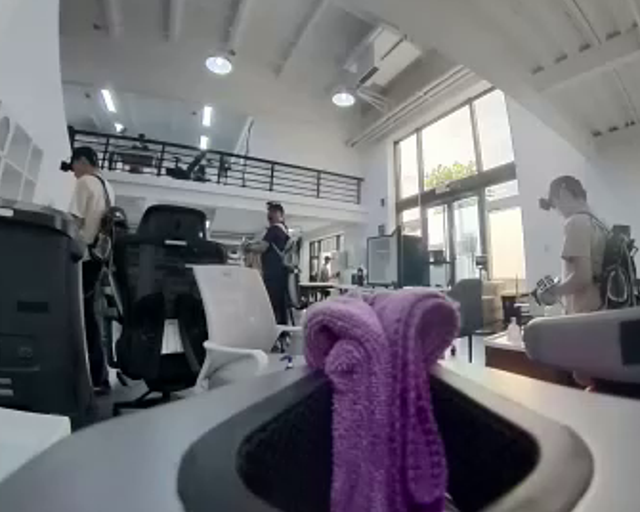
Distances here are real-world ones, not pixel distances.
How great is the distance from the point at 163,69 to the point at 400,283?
6.39m

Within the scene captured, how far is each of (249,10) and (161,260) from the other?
569.8cm

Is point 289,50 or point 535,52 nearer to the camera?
point 535,52

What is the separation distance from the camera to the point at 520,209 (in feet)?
12.18

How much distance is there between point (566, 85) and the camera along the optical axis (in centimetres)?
164.7

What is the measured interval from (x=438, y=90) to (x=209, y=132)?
5.11 metres

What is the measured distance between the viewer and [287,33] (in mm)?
5067

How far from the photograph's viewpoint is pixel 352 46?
518.5cm

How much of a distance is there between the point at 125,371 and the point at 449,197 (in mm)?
5530

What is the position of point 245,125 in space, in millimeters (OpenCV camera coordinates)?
(-1850, -3062, 6499)

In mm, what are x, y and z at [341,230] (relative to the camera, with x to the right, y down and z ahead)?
(572, -713, 7998)

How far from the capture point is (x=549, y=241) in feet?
10.85

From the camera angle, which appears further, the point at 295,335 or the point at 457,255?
the point at 457,255

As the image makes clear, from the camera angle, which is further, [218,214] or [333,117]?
[333,117]

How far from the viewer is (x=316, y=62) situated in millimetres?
5681

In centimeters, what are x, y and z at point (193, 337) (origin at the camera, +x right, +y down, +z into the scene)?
(-60.6, 39.0, 136.4)

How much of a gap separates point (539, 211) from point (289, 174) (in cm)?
533.9

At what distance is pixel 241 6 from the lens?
14.041 ft

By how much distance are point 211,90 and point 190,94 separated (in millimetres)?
463

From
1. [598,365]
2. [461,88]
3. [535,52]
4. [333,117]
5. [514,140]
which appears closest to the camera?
[598,365]

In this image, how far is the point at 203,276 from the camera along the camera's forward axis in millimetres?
1235

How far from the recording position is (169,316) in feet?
4.23

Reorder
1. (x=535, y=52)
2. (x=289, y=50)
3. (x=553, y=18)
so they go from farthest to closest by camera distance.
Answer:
1. (x=289, y=50)
2. (x=535, y=52)
3. (x=553, y=18)
